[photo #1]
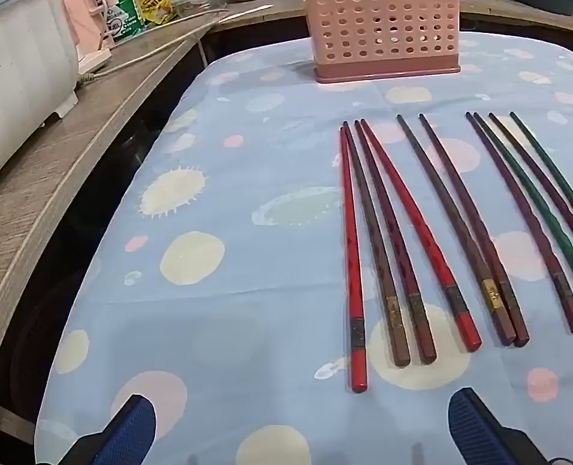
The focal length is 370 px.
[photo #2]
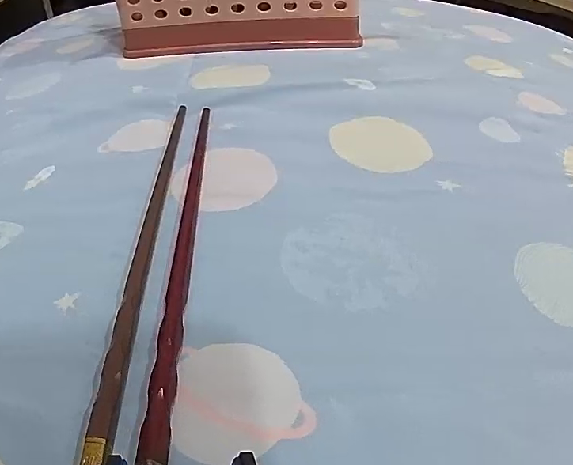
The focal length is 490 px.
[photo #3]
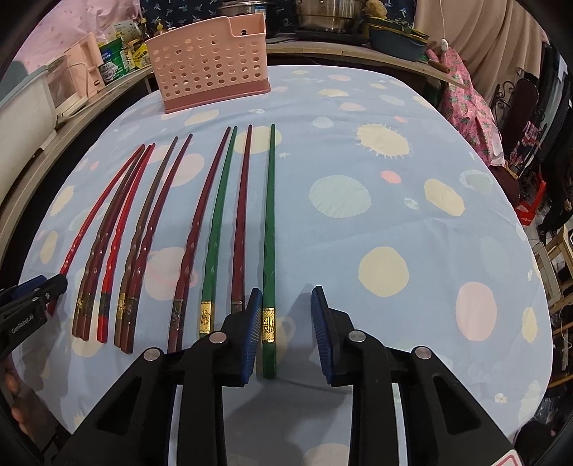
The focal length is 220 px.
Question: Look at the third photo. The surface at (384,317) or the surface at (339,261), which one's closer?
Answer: the surface at (384,317)

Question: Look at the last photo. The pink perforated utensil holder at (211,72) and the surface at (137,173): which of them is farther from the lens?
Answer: the pink perforated utensil holder at (211,72)

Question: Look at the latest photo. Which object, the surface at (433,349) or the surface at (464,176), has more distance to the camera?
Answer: the surface at (464,176)

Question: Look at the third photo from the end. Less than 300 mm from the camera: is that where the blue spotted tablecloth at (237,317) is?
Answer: yep

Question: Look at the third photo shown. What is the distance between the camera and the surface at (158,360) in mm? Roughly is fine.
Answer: 60 mm

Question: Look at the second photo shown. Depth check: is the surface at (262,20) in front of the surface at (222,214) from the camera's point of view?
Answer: nope

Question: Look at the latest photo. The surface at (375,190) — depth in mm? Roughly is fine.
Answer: 170 mm

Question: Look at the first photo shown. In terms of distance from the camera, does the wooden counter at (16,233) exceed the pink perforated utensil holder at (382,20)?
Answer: nope

